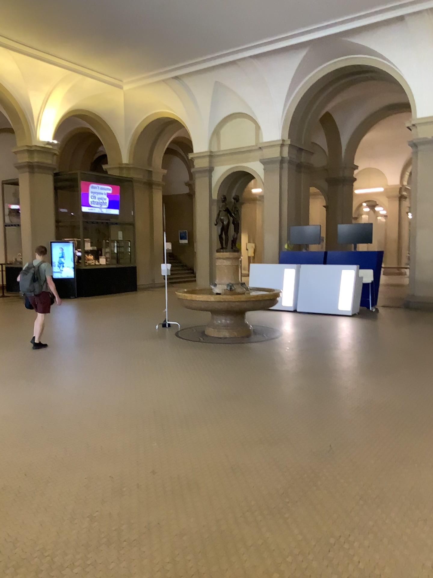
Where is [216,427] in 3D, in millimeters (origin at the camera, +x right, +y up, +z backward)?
(8, -1254, -4172)

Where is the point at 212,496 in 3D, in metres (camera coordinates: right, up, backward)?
(-0.02, -1.35, -3.03)

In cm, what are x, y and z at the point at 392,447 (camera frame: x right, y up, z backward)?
(137, -127, -371)

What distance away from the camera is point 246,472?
11.0 feet

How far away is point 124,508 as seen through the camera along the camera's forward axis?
9.53ft

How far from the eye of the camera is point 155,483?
3.20 metres

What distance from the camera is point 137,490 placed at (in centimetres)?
312

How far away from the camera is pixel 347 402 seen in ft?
15.4

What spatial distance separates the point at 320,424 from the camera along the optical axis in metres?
4.19

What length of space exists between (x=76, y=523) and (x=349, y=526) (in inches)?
61.1

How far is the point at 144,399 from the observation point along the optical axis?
484 cm

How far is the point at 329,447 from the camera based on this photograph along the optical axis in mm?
3742

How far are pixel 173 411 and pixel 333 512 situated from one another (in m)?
2.03

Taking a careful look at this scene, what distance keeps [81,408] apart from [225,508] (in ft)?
7.11

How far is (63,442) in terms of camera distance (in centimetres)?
385
